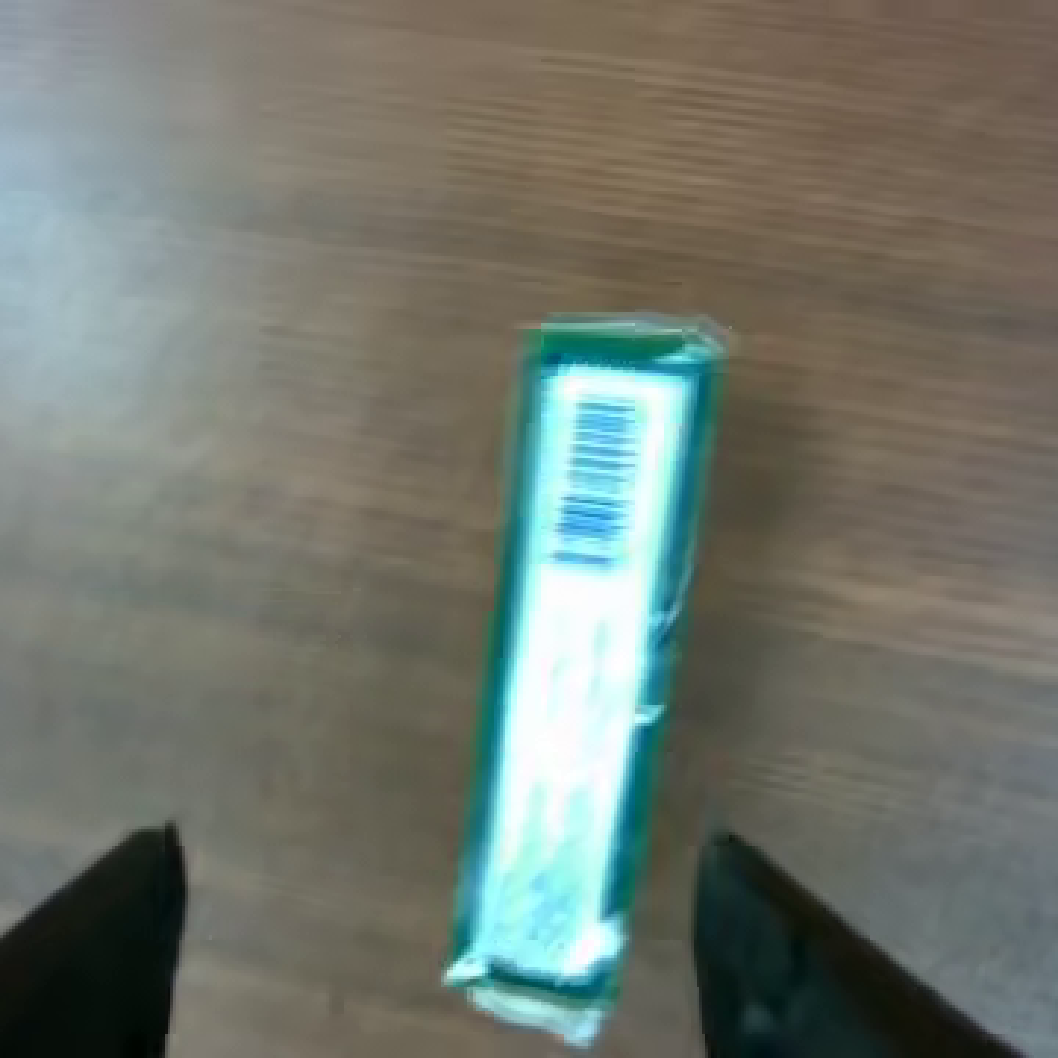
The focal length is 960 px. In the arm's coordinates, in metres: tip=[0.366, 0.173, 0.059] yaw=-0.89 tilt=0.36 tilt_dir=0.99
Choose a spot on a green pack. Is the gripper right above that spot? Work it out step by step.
Green pack: at (580, 692)
Going straight down, the gripper lands at: (487, 694)
Offset right in the image ≈ 0.015 m
Offset up in the image ≈ 0.012 m
Image right, in the arm's axes = (cos(yaw), sin(yaw)) = (cos(-0.89), sin(-0.89)) = (0.629, -0.777)
Image up, in the arm's axes = (-sin(yaw), cos(yaw)) = (0.777, 0.629)
Move = offset right × image right + offset up × image up = 0.015 × (0.629, -0.777) + 0.012 × (0.777, 0.629) = (0.019, -0.004) m
Target = tip + move = (0.366, 0.173) + (0.019, -0.004) = (0.385, 0.169) m
Length of the move = √(0.019² + (-0.004)²) = 0.019 m
Lined up (within 0.02 m)? 0.019 < 0.02, so yes
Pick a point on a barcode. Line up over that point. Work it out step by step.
Barcode: at (601, 480)
Going straight down, the gripper lands at: (487, 694)
Offset right in the image ≈ 0.017 m
Offset up in the image ≈ 0.039 m
Image right, in the arm's axes = (cos(yaw), sin(yaw)) = (cos(-0.89), sin(-0.89)) = (0.629, -0.777)
Image up, in the arm's axes = (-sin(yaw), cos(yaw)) = (0.777, 0.629)
Move = offset right × image right + offset up × image up = 0.017 × (0.629, -0.777) + 0.039 × (0.777, 0.629) = (0.041, 0.011) m
Target = tip + move = (0.366, 0.173) + (0.041, 0.011) = (0.407, 0.184) m
Length of the move = √(0.041² + 0.011²) = 0.042 m
Lined up already (within 0.02 m)? 0.042 ≥ 0.02, so no
